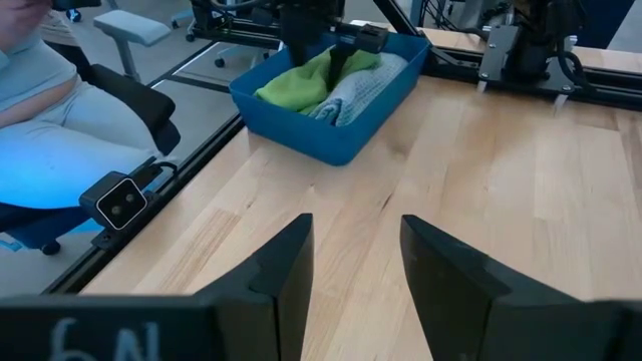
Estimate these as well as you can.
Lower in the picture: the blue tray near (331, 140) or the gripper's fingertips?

The gripper's fingertips are lower in the picture.

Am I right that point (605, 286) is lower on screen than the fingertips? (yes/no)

Yes.

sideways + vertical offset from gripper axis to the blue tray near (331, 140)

To center the blue tray near (331, 140) on the tool axis, the gripper moves 0.1 cm to the right and 3.3 cm down.

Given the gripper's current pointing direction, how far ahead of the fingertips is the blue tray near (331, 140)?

In the pointing direction, the distance still to close between the jaws and the blue tray near (331, 140) is 26.8 cm.

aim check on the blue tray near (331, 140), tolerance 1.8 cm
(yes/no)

No

